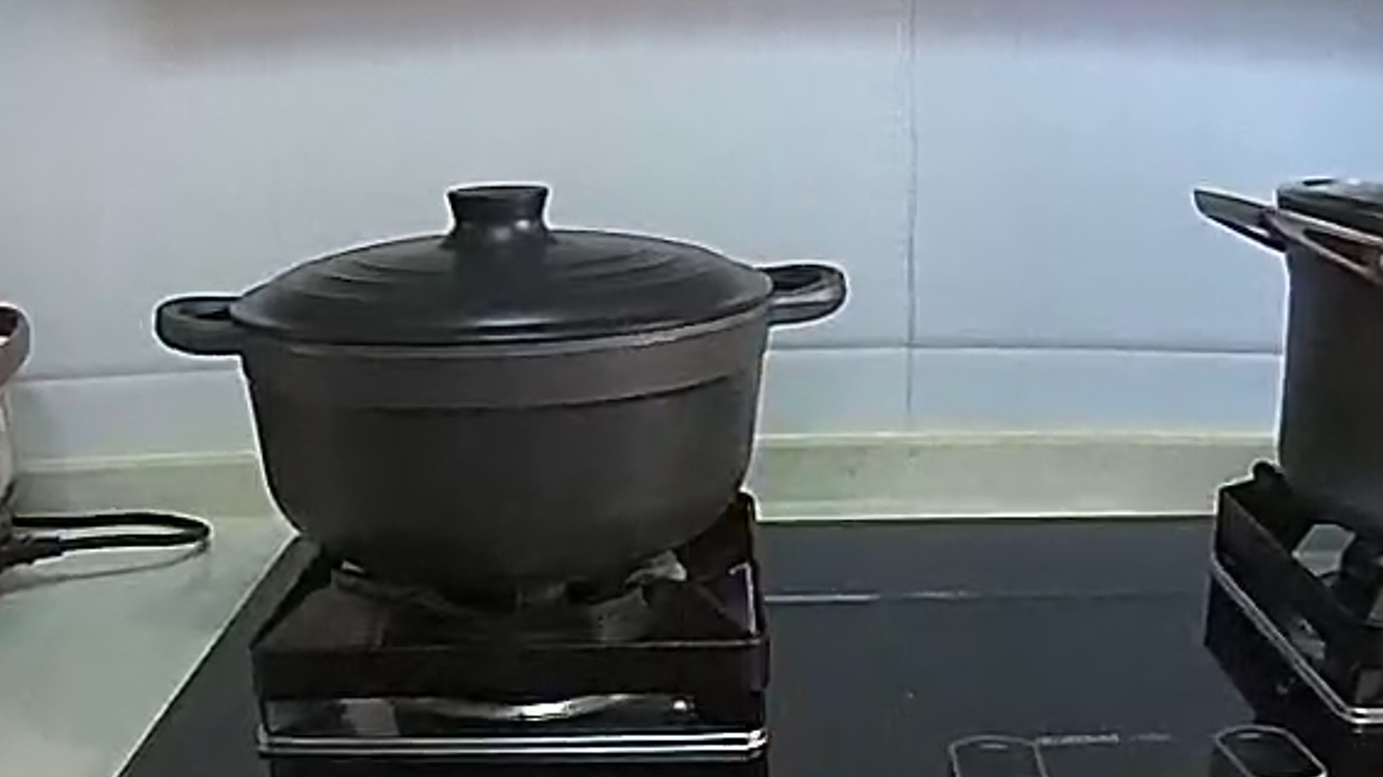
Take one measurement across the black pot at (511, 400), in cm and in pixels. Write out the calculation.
Actual size: about 17.9 cm
Edge pixels: (424, 584), (532, 187)
Size in the image = sqrt((532 - 424)^2 + (584 - 187)^2) = 411 px
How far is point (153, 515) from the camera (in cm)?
93.8
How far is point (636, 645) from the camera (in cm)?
61.7
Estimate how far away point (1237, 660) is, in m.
0.70
